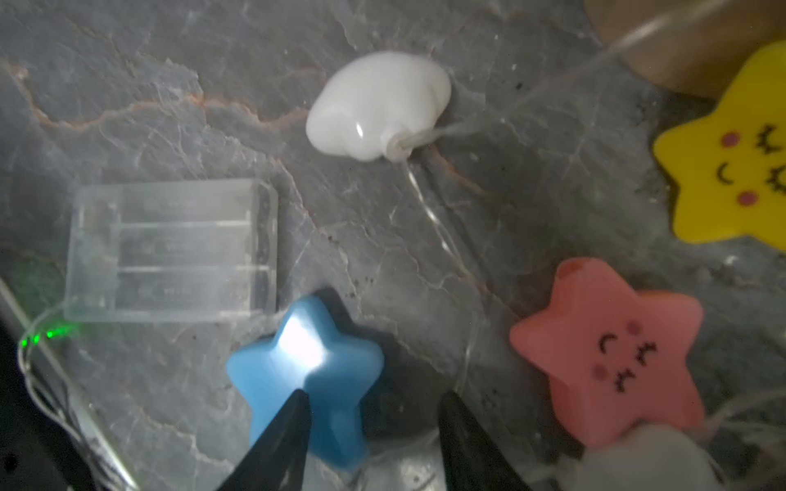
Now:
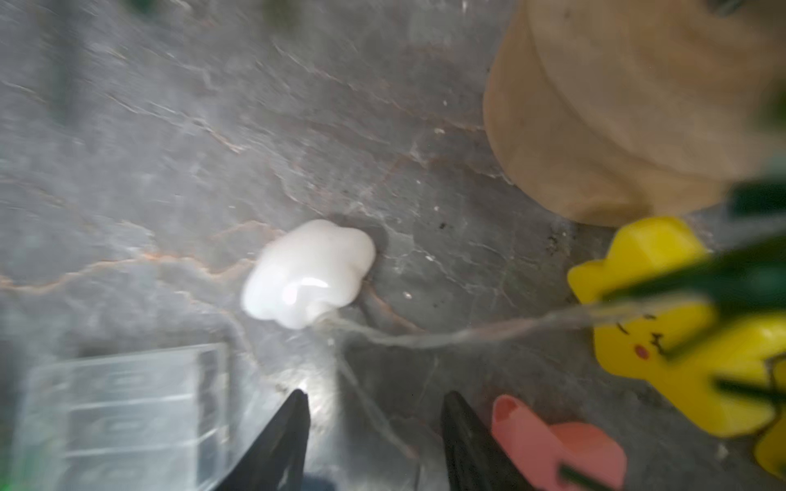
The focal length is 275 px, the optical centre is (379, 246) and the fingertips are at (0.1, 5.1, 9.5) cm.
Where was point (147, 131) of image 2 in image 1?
out of view
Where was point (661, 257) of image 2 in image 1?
out of view
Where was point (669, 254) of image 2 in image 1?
out of view
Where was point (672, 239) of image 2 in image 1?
out of view
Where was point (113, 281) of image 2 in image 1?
[157, 123]
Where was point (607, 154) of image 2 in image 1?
out of view
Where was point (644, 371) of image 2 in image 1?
[743, 223]
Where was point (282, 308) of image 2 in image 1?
[354, 133]
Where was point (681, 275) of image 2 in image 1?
out of view
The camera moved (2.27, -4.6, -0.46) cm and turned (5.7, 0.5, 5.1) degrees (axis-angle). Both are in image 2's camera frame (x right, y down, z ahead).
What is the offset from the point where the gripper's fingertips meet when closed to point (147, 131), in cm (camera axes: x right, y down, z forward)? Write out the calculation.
Same point in image 1: out of view, so can't triangulate
Estimated depth ≈ 14.3 cm
Right of the camera ≈ -12.0 cm
Down from the camera ≈ -5.6 cm
From the fingertips = (right, down, depth) - fingertips = (-12.0, -5.6, 14.3) - (0.1, 5.1, 9.5) = (-12.1, -10.7, 4.8) cm
Would closing now pinch that exact spot? no
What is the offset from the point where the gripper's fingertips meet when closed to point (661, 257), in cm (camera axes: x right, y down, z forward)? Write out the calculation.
Same point in image 1: out of view, so can't triangulate
Estimated depth ≈ 8.1 cm
Right of the camera = (x - centre x) × depth / focal length = (661 - 379) × 8.1 / 275 = 8.3 cm
Down from the camera = (y - centre y) × depth / focal length = (257 - 246) × 8.1 / 275 = 0.3 cm
From the fingertips = (right, down, depth) - fingertips = (8.3, 0.3, 8.1) - (0.1, 5.1, 9.5) = (8.2, -4.8, -1.4) cm
Would closing now pinch that exact spot? no
